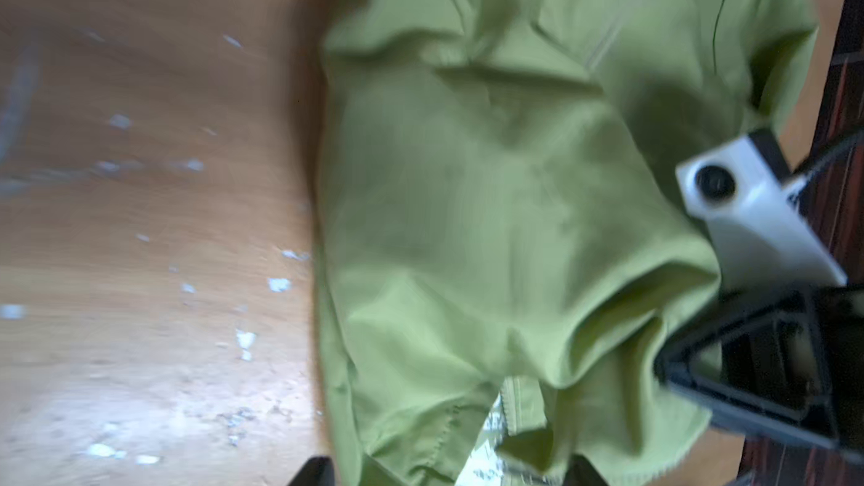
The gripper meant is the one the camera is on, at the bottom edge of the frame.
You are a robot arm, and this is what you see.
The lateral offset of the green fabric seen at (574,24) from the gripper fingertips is 7.6 centimeters to the right.
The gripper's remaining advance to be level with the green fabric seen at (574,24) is 19.4 centimeters.
